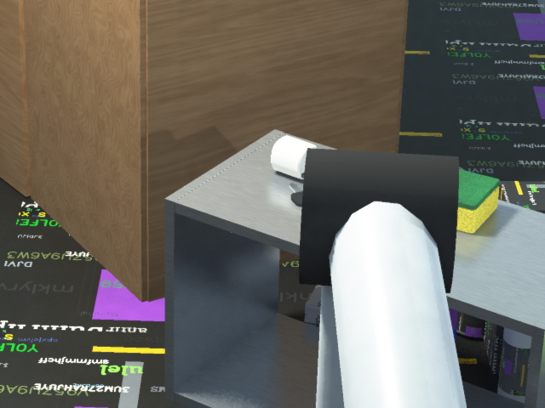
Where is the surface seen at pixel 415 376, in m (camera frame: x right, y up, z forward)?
(0.094, -0.114, 1.193)

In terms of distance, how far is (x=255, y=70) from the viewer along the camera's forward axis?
81.60 inches

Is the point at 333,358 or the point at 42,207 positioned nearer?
the point at 333,358

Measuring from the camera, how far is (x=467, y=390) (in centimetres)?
196.4

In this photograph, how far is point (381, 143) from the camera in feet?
7.30

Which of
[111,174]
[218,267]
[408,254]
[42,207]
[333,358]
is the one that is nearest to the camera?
[408,254]

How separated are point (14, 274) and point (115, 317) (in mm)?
159

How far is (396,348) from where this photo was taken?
3.991ft

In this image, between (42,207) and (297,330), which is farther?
(42,207)

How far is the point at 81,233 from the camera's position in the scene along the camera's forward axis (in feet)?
7.34

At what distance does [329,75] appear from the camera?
7.003 feet

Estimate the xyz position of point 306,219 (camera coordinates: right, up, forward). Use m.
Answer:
(0.026, -0.012, 1.356)

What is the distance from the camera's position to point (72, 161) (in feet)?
7.25

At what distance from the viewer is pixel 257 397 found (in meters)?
1.94

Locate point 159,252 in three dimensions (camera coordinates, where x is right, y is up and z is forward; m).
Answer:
(-0.131, -0.057, 2.109)

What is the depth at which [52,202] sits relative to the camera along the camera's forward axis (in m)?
2.29

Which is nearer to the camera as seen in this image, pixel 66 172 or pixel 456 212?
pixel 456 212

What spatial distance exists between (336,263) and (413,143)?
1.21m

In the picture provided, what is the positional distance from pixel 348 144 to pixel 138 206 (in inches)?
11.16

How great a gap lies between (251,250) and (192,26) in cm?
25.5

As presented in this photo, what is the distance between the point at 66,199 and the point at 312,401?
48.4 cm

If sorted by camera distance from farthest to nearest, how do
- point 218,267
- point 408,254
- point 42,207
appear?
point 42,207 > point 218,267 > point 408,254

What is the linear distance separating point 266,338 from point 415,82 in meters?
0.78
